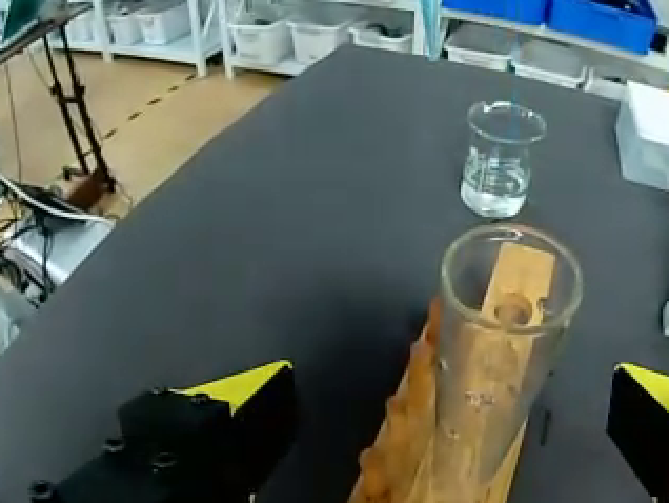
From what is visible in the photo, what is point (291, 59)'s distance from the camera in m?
2.209

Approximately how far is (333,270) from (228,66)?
2382mm

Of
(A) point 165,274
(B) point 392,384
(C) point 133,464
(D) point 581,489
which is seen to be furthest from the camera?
(A) point 165,274

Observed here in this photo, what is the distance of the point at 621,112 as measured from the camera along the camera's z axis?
0.423m

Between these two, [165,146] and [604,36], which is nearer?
[604,36]

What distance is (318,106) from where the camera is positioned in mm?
520

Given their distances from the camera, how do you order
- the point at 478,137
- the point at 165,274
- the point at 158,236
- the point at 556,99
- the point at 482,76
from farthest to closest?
the point at 482,76, the point at 556,99, the point at 158,236, the point at 165,274, the point at 478,137

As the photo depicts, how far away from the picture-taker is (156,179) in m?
1.772

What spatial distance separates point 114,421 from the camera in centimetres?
26.2

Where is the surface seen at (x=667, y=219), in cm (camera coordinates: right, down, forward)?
(31.5, -2.6, 33.6)

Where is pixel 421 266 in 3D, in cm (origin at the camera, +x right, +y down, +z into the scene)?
(6.6, 1.1, 33.4)

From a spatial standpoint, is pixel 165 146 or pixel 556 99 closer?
pixel 556 99

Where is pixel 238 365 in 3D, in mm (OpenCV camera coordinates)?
(-67, 75, 289)

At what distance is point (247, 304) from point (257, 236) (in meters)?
0.069

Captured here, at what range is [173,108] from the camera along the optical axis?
220.7cm

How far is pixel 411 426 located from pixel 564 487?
0.317 ft

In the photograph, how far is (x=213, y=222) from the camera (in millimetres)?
390

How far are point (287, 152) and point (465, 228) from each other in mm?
205

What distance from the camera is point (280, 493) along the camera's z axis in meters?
0.226

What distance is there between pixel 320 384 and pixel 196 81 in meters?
2.531

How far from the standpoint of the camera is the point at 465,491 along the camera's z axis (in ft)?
0.378

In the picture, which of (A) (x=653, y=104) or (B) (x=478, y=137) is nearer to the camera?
(B) (x=478, y=137)

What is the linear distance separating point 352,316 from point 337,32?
6.384 feet
